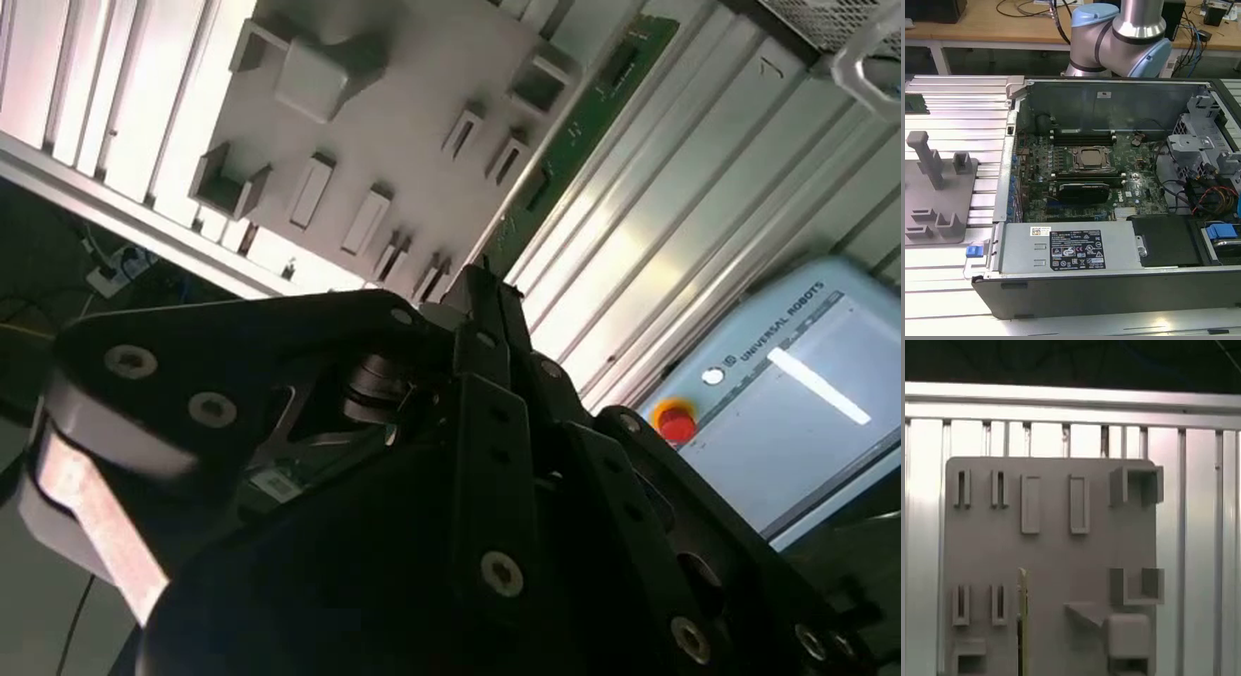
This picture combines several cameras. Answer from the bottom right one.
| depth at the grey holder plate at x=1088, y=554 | 44.2 cm |
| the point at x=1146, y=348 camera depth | 140.1 cm |
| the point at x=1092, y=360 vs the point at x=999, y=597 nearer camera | the point at x=999, y=597 |
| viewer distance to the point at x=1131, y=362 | 138.6 cm |
